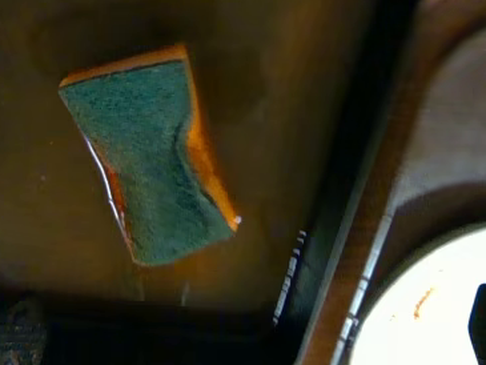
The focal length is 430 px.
Q: The sponge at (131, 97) right of the gripper? Write 1 for yes and 0 for no.
A: 0
Q: Tell me the along-axis distance from the gripper's tips to the sponge. Tell me briefly.
A: 0.106 meters in the pointing direction.
